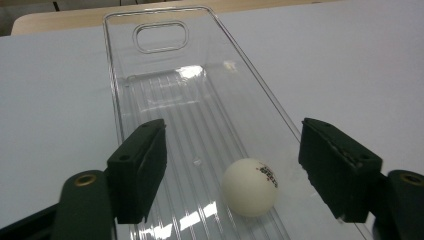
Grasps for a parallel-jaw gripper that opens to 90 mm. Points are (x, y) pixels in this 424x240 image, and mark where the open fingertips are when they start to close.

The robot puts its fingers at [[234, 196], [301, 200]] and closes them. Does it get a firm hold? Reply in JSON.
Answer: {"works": false, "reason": "finger_hits_object"}

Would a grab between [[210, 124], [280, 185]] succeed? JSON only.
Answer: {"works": false, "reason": "slips"}

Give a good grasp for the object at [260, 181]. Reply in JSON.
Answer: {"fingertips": [[212, 170], [280, 221]]}

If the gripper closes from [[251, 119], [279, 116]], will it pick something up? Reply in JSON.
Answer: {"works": false, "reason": "finger_hits_object"}

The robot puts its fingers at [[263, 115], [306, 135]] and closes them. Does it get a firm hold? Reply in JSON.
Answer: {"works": false, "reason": "blocked"}

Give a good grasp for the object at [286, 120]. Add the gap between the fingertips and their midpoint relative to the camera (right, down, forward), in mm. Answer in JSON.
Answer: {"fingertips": [[273, 124], [296, 117]], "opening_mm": 29, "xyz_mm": [75, 1, 225]}

